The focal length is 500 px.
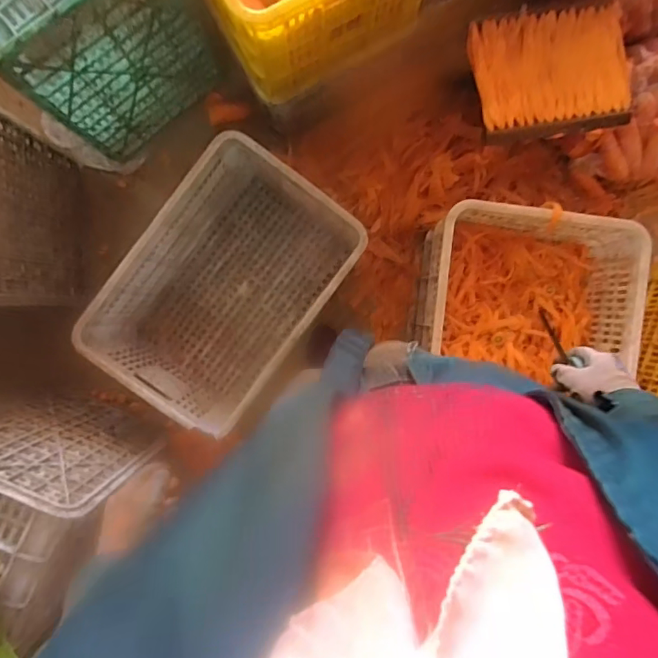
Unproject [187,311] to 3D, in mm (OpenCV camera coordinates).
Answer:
(-350, -43, 1291)

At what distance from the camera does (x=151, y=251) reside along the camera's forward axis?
3.452 ft

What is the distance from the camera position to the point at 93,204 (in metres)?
1.276

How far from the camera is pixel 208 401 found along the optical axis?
3.852 feet

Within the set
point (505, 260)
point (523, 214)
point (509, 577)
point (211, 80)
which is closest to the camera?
point (509, 577)

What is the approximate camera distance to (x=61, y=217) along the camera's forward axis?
1.169 metres

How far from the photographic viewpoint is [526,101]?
40.12 inches

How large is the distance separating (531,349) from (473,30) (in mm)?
707

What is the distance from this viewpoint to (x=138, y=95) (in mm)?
1102

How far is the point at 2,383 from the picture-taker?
117.9cm

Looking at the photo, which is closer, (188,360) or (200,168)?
(200,168)

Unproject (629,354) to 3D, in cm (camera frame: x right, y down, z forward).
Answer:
(61.7, 5.2, 99.2)

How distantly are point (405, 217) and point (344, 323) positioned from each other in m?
0.311

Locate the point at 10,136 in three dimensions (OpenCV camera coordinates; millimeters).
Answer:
(-600, -365, 1003)

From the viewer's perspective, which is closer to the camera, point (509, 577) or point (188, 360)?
point (509, 577)

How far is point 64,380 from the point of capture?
1.251 m

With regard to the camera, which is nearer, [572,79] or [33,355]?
[572,79]

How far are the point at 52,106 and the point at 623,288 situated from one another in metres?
1.176

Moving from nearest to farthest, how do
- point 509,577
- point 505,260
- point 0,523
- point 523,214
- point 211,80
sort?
point 509,577, point 0,523, point 523,214, point 505,260, point 211,80

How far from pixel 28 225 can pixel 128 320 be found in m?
0.283

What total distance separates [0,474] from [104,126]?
72.3 cm

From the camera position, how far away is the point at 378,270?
1.282 m

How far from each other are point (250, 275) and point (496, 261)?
60.2 cm
